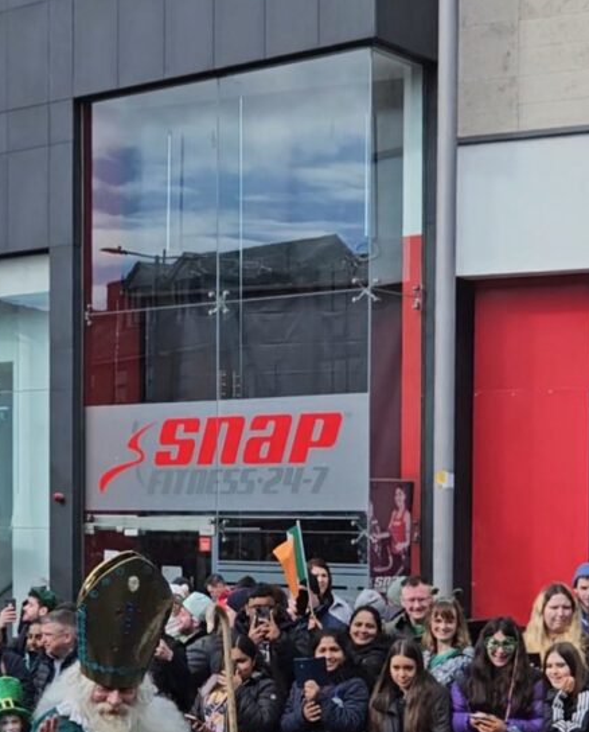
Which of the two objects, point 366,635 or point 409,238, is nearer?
point 366,635

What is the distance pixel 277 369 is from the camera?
17.1 meters

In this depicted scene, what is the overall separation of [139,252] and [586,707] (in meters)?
11.8

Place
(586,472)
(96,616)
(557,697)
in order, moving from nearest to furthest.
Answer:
(96,616)
(557,697)
(586,472)

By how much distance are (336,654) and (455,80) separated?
30.0ft

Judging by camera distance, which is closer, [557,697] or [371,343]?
[557,697]

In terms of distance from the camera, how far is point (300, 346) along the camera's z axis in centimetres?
1698

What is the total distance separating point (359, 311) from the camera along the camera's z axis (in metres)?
16.6

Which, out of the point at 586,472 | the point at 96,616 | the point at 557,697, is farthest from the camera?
the point at 586,472

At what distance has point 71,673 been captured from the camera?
5.12 meters

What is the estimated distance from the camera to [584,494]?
16.0 metres

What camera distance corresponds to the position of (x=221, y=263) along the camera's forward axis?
17654mm

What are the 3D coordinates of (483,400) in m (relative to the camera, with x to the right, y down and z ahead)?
(2.06, 0.38, 16.63)

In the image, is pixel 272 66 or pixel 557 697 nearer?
pixel 557 697

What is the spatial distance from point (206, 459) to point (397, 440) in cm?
239

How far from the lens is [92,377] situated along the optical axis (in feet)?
61.0

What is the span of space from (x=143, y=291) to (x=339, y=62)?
146 inches

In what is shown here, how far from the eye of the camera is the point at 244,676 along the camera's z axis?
27.8 ft

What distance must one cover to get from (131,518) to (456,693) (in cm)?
1057

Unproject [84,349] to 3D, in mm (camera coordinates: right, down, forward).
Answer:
(-2584, -206, 18615)

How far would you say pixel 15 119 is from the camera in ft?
63.0

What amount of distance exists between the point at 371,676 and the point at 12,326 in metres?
12.2

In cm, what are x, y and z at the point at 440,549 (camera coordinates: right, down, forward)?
(147, 185, 1525)
